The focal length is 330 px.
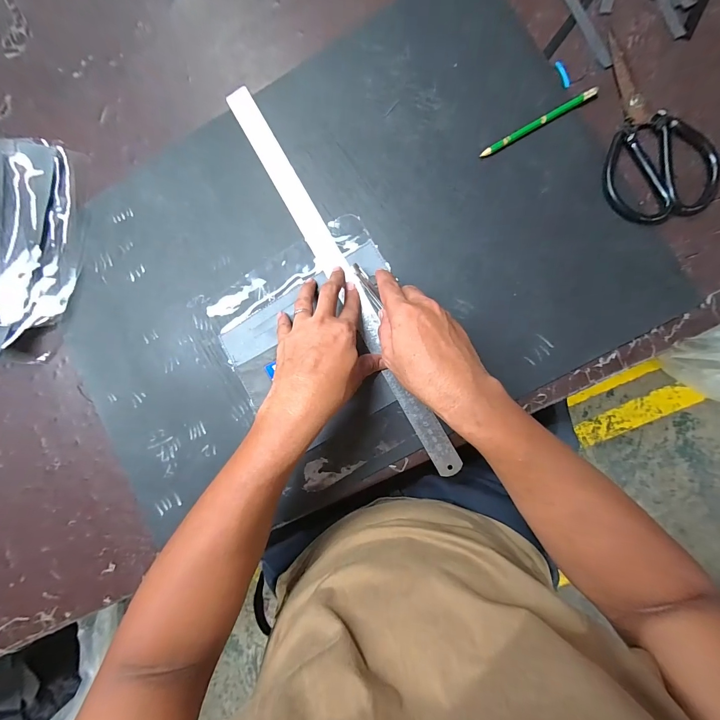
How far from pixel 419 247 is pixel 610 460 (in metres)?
1.113

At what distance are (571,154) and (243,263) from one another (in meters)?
0.396

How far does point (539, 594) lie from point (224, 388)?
1.247 feet

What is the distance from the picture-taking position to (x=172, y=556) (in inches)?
10.80

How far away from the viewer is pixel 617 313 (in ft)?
1.164

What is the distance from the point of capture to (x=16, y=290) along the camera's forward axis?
0.409 m

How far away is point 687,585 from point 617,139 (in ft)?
1.399

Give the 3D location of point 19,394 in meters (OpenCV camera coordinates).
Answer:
(-0.453, 0.045, 0.442)

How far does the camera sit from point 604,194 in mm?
359

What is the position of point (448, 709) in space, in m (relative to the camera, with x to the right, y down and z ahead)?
(0.058, 0.226, 0.215)

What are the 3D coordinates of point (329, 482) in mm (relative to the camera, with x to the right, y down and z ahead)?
(-35, 144, 389)

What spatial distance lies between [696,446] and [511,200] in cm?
120.8

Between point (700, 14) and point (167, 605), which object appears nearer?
point (167, 605)

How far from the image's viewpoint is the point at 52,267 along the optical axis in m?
0.426

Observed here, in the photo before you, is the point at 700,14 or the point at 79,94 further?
the point at 79,94

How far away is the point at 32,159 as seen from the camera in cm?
43.1

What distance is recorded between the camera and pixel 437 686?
228 millimetres

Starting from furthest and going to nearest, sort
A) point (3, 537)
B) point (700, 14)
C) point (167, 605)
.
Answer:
point (3, 537) → point (700, 14) → point (167, 605)

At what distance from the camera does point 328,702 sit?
0.212m

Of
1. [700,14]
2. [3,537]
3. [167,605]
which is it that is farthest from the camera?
[3,537]

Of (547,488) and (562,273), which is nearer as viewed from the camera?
(547,488)

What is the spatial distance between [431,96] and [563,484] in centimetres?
43.2

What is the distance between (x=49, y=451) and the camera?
0.433m
